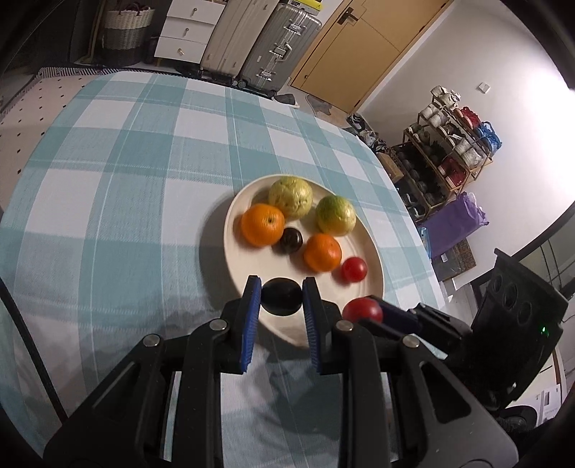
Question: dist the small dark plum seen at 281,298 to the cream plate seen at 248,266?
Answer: ~4.0 in

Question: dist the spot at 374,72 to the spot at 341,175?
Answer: ~102.2 in

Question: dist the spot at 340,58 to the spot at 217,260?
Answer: ~103.2 in

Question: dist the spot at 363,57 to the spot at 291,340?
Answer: ~109.9 in

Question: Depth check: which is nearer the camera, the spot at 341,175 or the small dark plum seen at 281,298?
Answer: The small dark plum seen at 281,298

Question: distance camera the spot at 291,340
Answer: ~6.8 in

